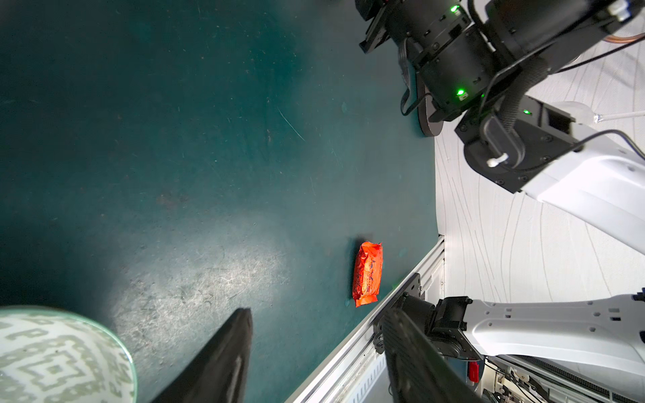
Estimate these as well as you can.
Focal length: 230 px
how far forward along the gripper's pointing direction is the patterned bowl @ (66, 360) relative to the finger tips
1.6 centimetres

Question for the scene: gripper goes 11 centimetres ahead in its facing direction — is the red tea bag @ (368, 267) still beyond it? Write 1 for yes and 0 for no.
1

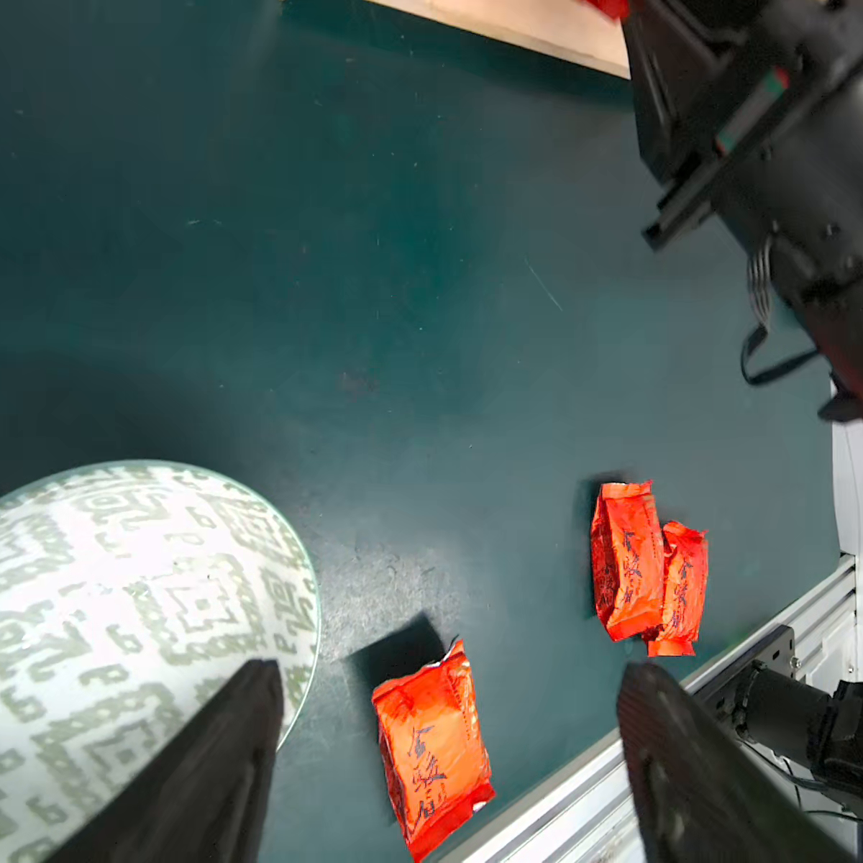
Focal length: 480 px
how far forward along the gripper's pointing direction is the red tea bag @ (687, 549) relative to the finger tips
22.6 centimetres

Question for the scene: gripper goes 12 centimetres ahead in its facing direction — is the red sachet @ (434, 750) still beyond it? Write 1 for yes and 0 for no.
0

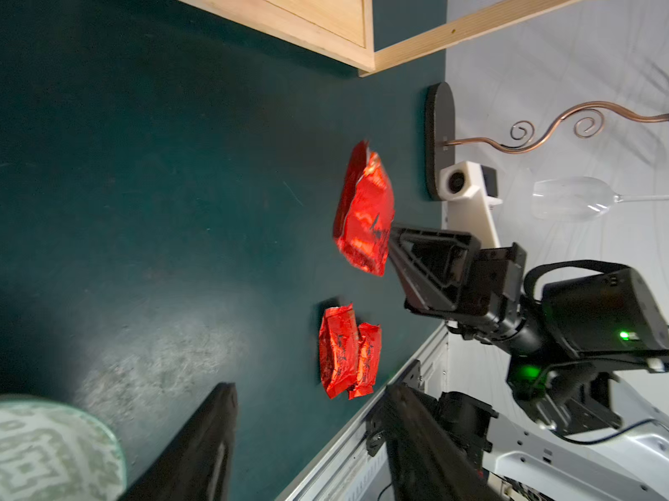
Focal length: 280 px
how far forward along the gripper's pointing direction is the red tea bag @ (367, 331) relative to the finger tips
23.2 centimetres

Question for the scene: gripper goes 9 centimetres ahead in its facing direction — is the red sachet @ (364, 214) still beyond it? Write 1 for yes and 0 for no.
1

